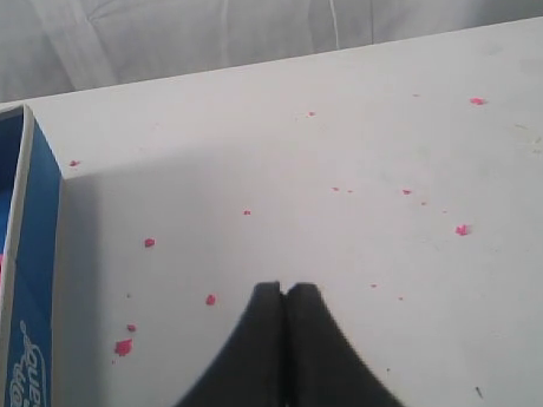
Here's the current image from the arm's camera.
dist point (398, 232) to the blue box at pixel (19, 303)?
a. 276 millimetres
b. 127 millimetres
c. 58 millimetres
a
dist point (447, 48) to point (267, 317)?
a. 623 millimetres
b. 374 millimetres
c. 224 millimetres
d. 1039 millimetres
a
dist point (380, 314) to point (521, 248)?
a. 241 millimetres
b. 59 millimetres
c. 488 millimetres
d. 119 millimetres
d
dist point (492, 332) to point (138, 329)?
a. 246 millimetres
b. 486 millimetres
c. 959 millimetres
a
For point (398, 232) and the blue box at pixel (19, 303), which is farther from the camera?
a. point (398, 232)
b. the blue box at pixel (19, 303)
a
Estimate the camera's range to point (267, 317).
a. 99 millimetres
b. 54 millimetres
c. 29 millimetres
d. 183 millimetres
a
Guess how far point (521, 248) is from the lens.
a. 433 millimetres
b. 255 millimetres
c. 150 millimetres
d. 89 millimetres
a
